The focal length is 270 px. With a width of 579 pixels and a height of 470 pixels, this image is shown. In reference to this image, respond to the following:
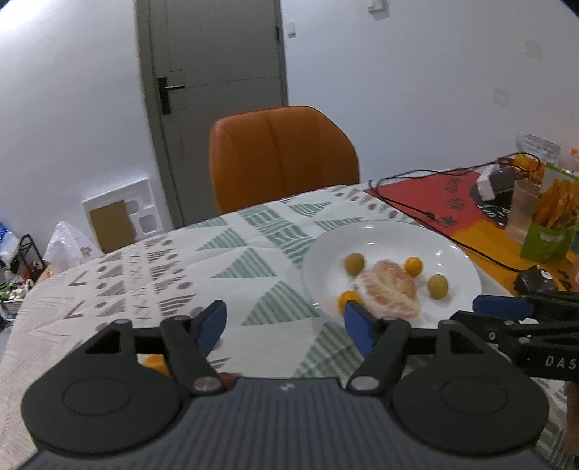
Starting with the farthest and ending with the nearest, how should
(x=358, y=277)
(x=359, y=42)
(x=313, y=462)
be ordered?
(x=359, y=42) > (x=358, y=277) > (x=313, y=462)

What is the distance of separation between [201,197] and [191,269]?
55.24 inches

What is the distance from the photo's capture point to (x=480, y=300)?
0.183m

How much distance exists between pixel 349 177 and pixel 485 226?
0.479m

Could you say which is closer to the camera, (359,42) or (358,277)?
(358,277)

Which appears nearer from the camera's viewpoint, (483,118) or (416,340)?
(416,340)

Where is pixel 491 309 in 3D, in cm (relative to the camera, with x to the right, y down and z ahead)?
(17.0, 5.6, 17.0)

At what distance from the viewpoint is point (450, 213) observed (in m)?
0.458

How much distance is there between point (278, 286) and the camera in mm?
313

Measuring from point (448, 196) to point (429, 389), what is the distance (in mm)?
589

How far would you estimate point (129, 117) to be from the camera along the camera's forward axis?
121.5 cm

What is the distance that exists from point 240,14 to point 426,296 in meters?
1.762

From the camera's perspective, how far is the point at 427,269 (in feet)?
1.008

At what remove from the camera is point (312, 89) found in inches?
52.82

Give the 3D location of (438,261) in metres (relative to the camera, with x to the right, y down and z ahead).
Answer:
(0.192, 0.025, 0.303)

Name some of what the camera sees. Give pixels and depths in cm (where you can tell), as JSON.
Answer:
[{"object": "glass", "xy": [522, 212]}, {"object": "black cable", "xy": [429, 215]}, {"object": "white plate", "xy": [440, 256], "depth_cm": 30.4}, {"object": "loose orange fruit", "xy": [155, 362], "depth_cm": 19.6}, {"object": "orange chair", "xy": [283, 155], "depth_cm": 78.3}, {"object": "peeled citrus", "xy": [392, 290], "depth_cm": 27.0}]

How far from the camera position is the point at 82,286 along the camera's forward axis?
0.332 meters

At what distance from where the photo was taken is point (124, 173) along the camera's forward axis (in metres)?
1.344
